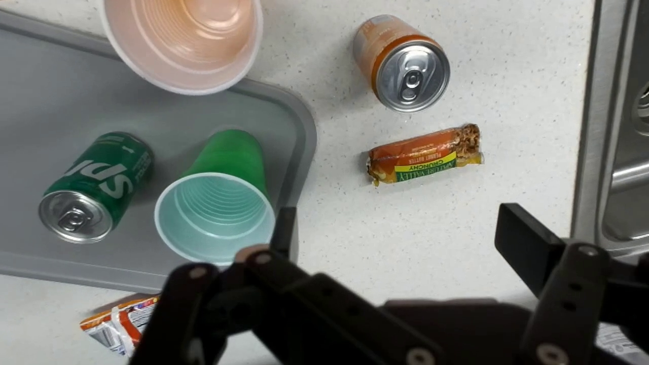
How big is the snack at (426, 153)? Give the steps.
Physical size ≈ 12.2 cm
Opposite edges: (367, 167), (479, 142)
Size in pixels = sqrt((479 - 367)^2 + (167 - 142)^2) = 115 px
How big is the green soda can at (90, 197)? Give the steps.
Physical size ≈ 11.1 cm
Opposite edges: (56, 233), (144, 143)
Size in pixels = sqrt((144 - 56)^2 + (233 - 143)^2) = 126 px
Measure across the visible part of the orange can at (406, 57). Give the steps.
Physical size ≈ 5.2 cm
Opposite edges: (368, 81), (434, 41)
Size in pixels = sqrt((434 - 368)^2 + (81 - 41)^2) = 77 px
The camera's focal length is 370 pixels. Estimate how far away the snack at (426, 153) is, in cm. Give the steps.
Depth = focal length * physical size / size in pixels = 370 * 12.2 / 115 = 39.3 cm
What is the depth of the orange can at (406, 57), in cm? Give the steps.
Depth = focal length * physical size / size in pixels = 370 * 5.2 / 77 = 25.0 cm
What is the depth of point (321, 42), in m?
0.346
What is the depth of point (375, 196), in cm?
44.5
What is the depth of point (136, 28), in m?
0.243
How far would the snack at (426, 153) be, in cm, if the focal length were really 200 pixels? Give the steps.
Depth = focal length * physical size / size in pixels = 200 * 12.2 / 115 = 21.2 cm
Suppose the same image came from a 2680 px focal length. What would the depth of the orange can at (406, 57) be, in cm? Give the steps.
Depth = focal length * physical size / size in pixels = 2680 * 5.2 / 77 = 181.0 cm
